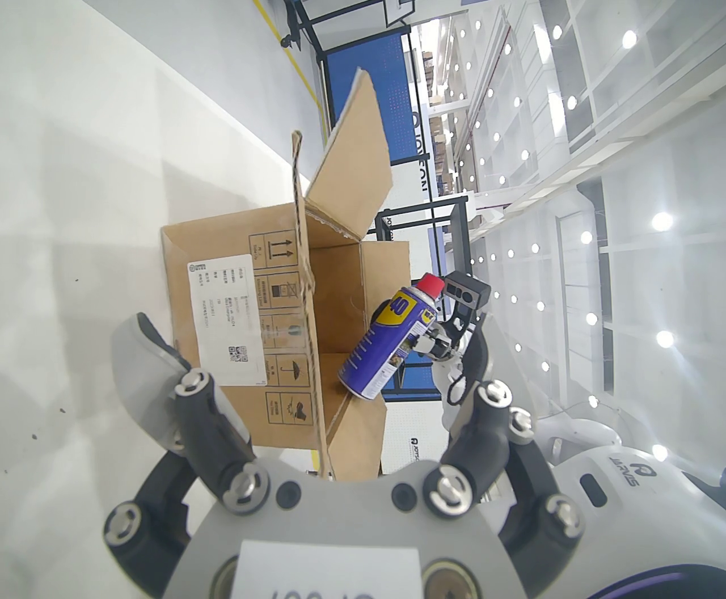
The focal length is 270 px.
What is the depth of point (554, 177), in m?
3.779
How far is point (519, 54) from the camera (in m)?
3.748
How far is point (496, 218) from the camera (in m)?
5.144
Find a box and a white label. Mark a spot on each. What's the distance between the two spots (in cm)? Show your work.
Box: pixel (275, 292), depth ≈ 24.6 cm
White label: pixel (225, 311), depth ≈ 26.2 cm
Offset in the image plane ≈ 5.7 cm
Depth offset = 26.2 - 24.6 = 1.6 cm
Straight-line distance = √(offset in the image plane² + depth offset²) = √(5.7² + 1.6²) = 5.9 cm
